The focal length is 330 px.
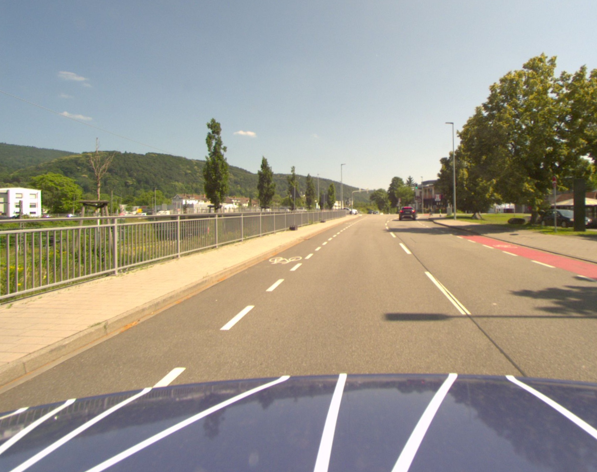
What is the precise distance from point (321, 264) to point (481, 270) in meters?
4.52

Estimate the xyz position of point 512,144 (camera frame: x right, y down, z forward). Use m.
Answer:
(13.90, -5.87, 19.04)

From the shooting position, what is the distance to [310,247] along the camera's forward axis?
1440 centimetres

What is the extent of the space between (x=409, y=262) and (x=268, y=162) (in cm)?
1617

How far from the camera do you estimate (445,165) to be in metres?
38.4

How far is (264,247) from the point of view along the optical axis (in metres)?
13.8

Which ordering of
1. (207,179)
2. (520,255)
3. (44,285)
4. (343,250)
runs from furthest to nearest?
(207,179) > (343,250) > (520,255) > (44,285)

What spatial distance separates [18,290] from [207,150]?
1129 centimetres

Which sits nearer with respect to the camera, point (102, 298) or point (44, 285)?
point (102, 298)

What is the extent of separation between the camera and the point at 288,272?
29.4ft

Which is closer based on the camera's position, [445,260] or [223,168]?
[445,260]

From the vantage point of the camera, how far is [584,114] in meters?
16.6

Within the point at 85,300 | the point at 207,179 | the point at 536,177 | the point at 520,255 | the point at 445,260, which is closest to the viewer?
the point at 85,300

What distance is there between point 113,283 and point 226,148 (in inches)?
397

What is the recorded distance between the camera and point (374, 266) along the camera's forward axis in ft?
29.7

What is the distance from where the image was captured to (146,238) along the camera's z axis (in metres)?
8.98

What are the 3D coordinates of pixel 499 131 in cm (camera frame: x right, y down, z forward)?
(1188, -611, 1729)

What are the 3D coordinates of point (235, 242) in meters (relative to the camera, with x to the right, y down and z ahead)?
(-2.52, 0.25, 14.28)

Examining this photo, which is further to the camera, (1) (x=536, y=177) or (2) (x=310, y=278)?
(1) (x=536, y=177)

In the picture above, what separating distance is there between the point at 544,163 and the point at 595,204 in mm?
13517

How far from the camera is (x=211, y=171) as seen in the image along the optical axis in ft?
53.1

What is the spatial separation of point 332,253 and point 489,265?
214 inches

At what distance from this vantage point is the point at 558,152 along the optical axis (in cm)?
1739
